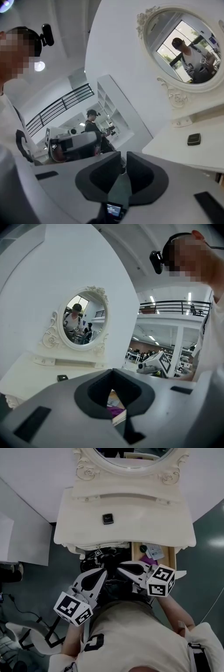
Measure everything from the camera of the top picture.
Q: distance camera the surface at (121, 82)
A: 42.3 in
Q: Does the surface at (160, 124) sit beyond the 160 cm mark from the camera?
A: no
